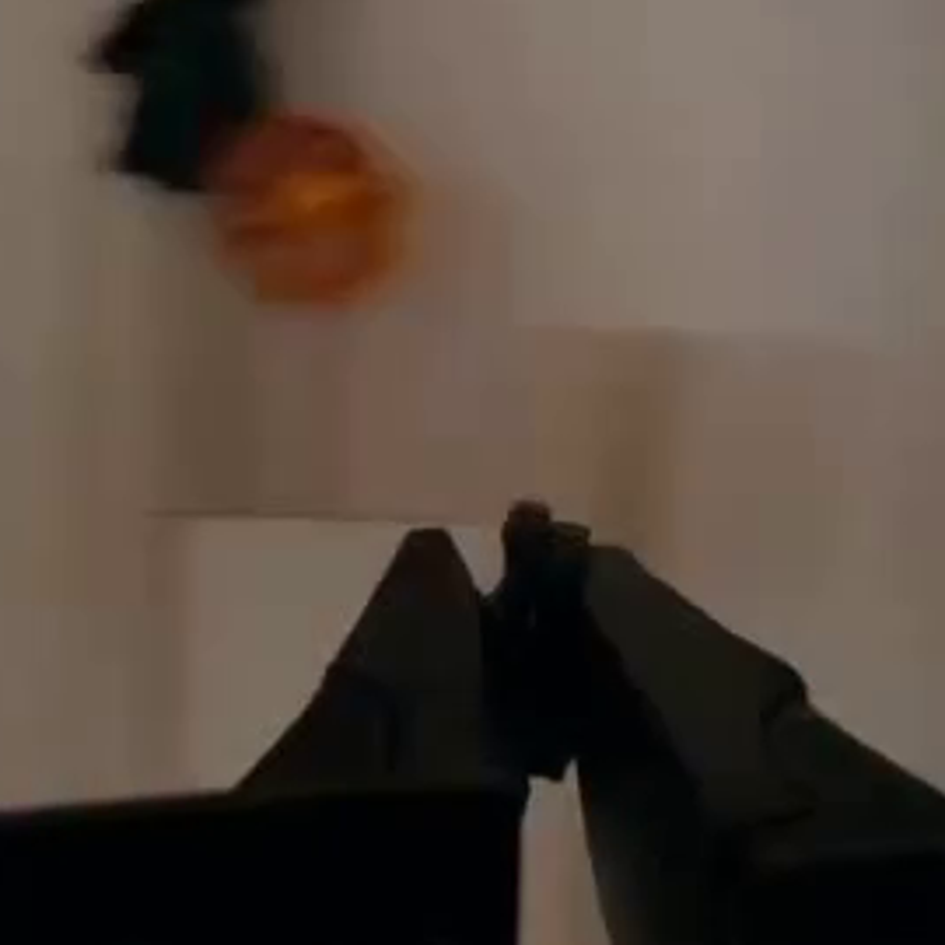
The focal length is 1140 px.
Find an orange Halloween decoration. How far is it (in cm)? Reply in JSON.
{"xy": [306, 187], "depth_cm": 13.3}
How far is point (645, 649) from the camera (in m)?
0.085
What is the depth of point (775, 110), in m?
0.140
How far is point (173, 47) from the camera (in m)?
0.132
